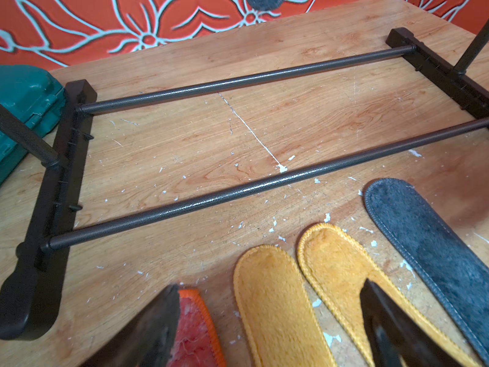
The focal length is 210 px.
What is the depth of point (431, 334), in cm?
16.1
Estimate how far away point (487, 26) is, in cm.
27.9
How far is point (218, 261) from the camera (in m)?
0.197
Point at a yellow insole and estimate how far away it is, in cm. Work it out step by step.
Location: (282, 329)
Edge pixels: (243, 326), (309, 301)
Span in the image = sqrt((309 - 243)**2 + (326 - 301)**2) = 71 px
Real span ~ 5.8 cm
Depth = focal length * real span / span in the image = 210 * 5.8 / 71 = 17.2 cm
